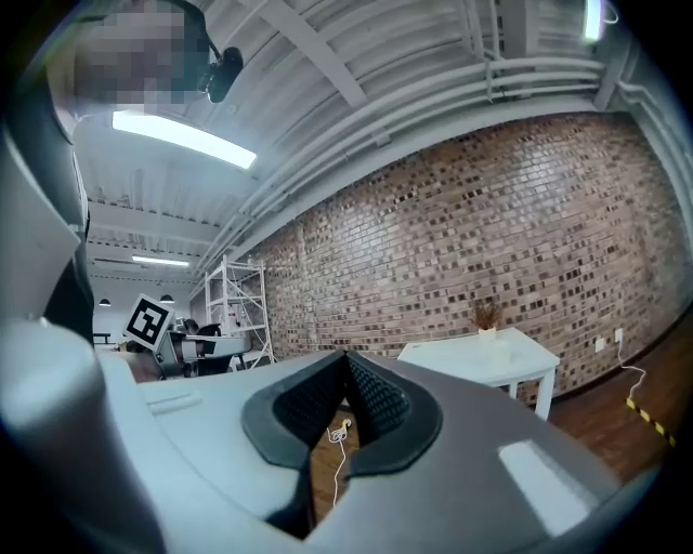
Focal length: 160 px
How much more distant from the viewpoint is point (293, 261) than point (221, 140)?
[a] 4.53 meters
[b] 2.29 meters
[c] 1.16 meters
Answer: [c]
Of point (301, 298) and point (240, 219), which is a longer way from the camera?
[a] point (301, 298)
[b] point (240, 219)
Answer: [b]
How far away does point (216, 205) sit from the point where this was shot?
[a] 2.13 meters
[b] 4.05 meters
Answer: [a]
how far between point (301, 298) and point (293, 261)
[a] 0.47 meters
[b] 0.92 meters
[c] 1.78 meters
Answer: [a]
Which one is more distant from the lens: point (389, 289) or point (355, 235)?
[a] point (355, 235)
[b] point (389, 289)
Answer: [a]
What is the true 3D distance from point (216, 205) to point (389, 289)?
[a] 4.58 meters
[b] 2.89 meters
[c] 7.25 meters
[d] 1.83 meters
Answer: [b]
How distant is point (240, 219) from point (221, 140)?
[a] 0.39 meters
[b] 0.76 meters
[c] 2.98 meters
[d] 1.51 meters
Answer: [d]
